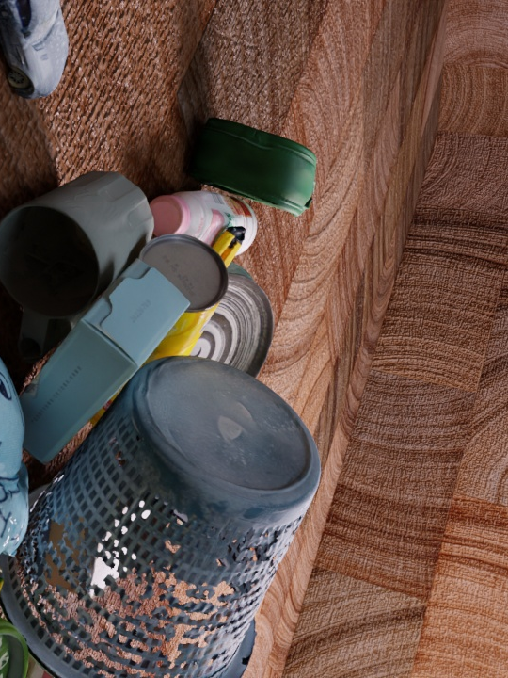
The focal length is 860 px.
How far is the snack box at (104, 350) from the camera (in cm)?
62.2
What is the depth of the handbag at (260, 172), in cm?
92.5
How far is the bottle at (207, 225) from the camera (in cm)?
88.6
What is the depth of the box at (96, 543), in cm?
83.3
